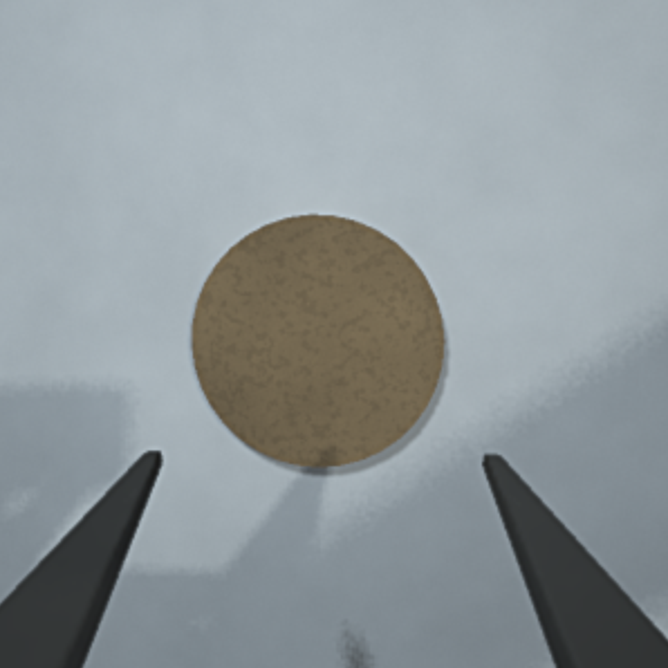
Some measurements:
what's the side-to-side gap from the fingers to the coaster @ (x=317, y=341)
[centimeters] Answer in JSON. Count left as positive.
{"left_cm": 0.3}

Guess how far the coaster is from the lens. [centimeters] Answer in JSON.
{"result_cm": 18.3}

